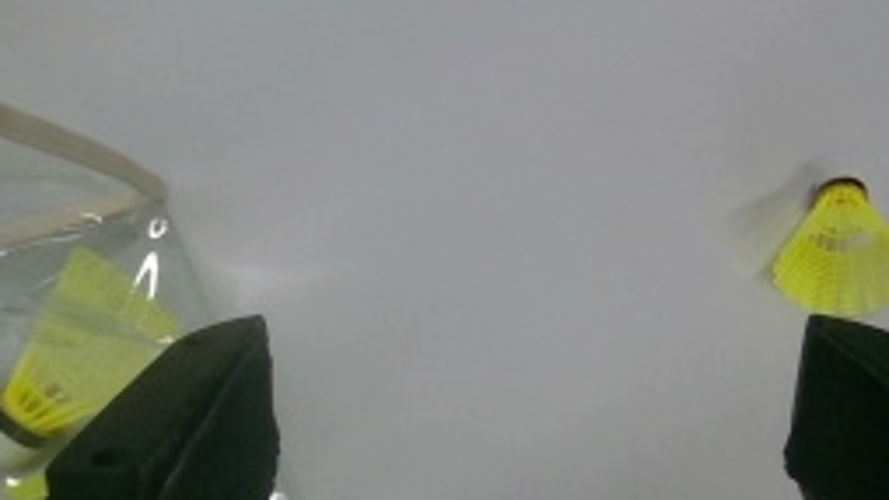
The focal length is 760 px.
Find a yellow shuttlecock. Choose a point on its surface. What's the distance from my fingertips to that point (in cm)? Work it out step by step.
Where the fingertips would meet: at (523, 369), depth ≈ 11.4 cm
Yellow shuttlecock: at (848, 263), depth ≈ 41.0 cm
Forward = object depth − fingertip depth = 41.0 − 11.4 = 29.6 cm
Right of the fingertips ≈ 20.1 cm
Down from the fingertips ≈ -3.7 cm
Total distance = √(forward² + right² + down²) = √(29.6² + 20.1² + (-3.7)²) = 36.0 cm
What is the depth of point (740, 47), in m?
0.450
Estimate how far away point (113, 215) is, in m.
0.319
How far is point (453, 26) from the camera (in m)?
0.398
